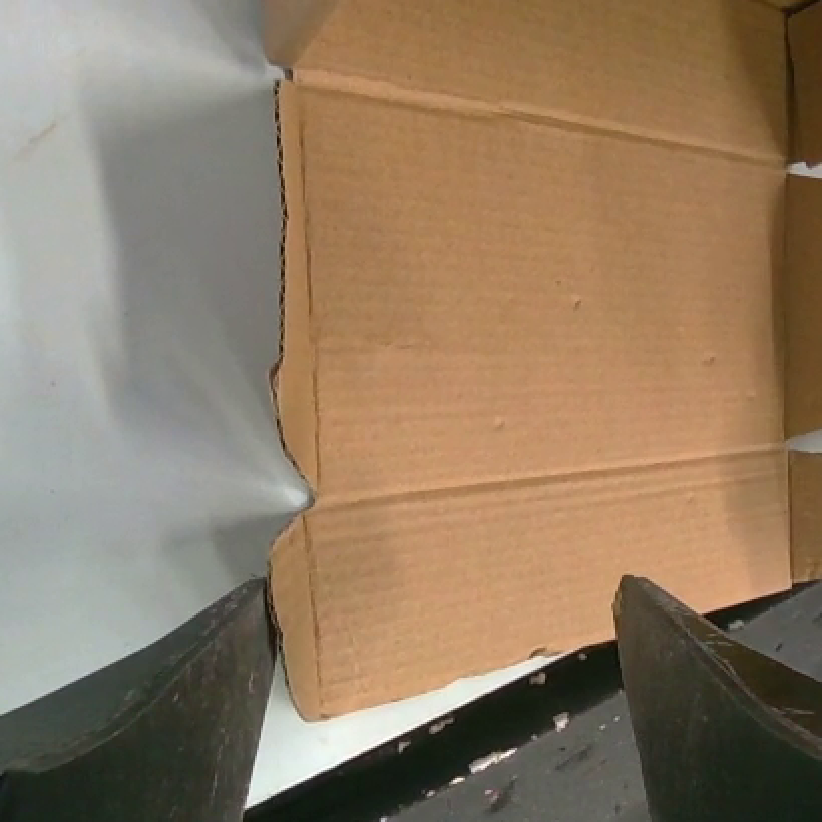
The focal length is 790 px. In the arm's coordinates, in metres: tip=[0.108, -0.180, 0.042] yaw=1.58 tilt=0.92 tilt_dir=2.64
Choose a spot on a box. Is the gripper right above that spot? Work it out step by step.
Box: pixel (572, 299)
Where the gripper would land: (354, 542)
Error right in the picture ≈ 0.067 m
Error up in the picture ≈ 0.058 m
Picture right, in the arm's axes = (cos(yaw), sin(yaw)) = (cos(1.58), sin(1.58)) = (-0.009, 1.000)
Picture up, in the arm's axes = (-sin(yaw), cos(yaw)) = (-1.000, -0.009)
Move = error right · picture right + error up · picture up = 0.067 · (-0.009, 1.000) + 0.058 · (-1.000, -0.009) = (-0.059, 0.066) m
Goal = tip + move = (0.108, -0.180) + (-0.059, 0.066) = (0.049, -0.114) m
Length of the move = √((-0.059)² + 0.066²) = 0.089 m
Lined up (within 0.02 m)? 0.089 ≥ 0.02, so no
